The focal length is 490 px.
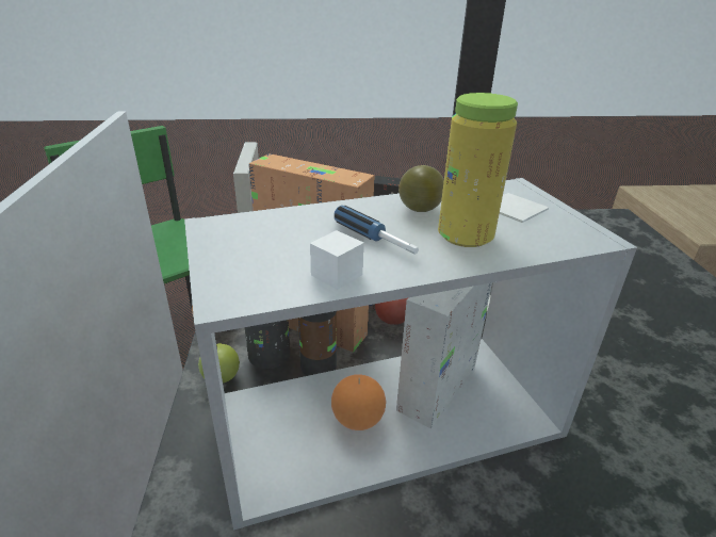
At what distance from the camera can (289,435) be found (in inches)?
26.98

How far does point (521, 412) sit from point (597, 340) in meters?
0.18

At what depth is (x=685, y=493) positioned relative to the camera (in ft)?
2.12

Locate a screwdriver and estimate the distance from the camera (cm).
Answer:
(369, 227), 54.2 cm

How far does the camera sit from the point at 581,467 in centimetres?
67.4

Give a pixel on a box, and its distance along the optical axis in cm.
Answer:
(439, 348), 62.7 cm

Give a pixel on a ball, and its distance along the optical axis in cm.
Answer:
(421, 189), 58.0 cm

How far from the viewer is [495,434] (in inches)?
27.55

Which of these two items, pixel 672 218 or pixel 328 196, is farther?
pixel 672 218

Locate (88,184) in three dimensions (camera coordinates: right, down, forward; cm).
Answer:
(-53.0, -16.5, 95.1)

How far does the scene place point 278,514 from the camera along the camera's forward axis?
593 mm

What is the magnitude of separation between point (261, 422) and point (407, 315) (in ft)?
0.87

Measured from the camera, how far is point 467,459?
2.183 feet

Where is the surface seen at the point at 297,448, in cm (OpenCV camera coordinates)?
(-8.2, 24.4, 66.8)

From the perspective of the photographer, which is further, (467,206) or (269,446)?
(269,446)

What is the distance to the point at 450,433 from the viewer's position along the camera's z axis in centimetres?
69.8

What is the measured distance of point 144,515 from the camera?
23.29 inches

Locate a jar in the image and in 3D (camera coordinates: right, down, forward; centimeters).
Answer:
(476,167), at (11.7, -9.9, 49.1)

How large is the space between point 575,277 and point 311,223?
1.111 feet

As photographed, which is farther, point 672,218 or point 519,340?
point 672,218

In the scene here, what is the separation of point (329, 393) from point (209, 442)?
0.19 metres
